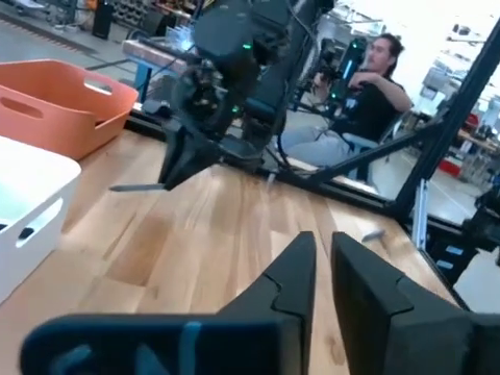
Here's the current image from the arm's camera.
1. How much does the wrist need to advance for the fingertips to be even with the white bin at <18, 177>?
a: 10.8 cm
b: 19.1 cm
b
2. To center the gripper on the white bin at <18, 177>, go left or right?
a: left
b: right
a
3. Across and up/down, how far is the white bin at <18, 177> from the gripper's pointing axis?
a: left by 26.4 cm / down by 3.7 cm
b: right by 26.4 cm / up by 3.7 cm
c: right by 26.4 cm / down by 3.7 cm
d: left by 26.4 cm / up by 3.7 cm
a
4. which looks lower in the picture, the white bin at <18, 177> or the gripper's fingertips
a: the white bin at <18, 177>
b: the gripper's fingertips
b
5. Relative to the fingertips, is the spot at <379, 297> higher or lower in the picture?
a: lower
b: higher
a
